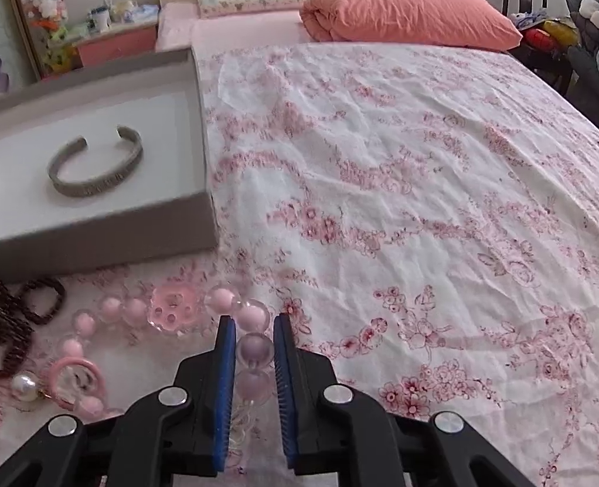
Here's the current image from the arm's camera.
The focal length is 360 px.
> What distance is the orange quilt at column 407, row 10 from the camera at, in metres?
0.911 metres
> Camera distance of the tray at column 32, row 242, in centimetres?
12.9 centimetres
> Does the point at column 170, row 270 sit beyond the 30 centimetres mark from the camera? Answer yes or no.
no
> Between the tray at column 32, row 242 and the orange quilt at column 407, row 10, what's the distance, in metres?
1.155 metres
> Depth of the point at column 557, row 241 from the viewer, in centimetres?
17.7 centimetres
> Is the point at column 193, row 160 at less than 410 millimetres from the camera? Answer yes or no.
yes
